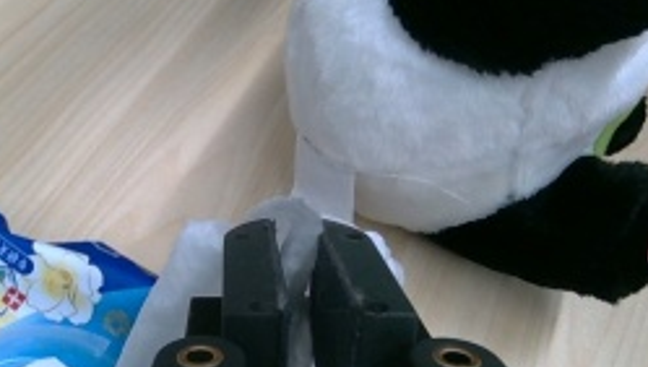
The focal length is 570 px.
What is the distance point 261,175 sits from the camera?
252 millimetres

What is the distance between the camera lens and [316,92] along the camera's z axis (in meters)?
0.18

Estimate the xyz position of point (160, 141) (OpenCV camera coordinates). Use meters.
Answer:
(-0.075, -0.019, 0.254)

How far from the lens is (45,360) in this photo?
5.87 inches

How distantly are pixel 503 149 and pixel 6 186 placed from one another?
0.20 meters

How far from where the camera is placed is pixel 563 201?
19.8 centimetres

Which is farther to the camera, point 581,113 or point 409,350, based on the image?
point 581,113

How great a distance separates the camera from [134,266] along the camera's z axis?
17.2cm

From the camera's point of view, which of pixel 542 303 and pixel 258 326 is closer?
pixel 258 326

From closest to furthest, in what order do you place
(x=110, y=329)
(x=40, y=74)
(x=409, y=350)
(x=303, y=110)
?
1. (x=409, y=350)
2. (x=110, y=329)
3. (x=303, y=110)
4. (x=40, y=74)

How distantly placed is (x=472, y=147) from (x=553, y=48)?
3.4 cm

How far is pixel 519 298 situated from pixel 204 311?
18.3 cm

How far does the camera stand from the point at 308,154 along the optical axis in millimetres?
203

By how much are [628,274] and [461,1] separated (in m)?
0.11

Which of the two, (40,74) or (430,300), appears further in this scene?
(40,74)

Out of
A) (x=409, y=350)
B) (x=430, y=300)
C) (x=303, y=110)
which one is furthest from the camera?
(x=430, y=300)

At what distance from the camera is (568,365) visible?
0.23 meters

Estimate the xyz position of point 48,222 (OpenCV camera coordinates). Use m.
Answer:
(-0.116, 0.016, 0.223)

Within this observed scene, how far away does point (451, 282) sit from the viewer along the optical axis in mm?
239

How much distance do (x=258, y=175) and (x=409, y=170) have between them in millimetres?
91

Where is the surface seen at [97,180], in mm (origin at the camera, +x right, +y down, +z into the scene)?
(-99, -1, 238)

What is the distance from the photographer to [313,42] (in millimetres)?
170

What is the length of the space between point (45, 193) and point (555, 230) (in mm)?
198
